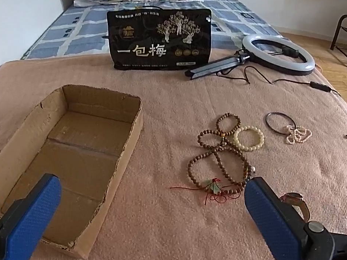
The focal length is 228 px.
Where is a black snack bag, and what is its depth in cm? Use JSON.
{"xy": [158, 38], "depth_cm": 50.3}
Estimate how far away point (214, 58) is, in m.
0.593
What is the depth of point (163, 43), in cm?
50.6
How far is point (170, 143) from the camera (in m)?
0.379
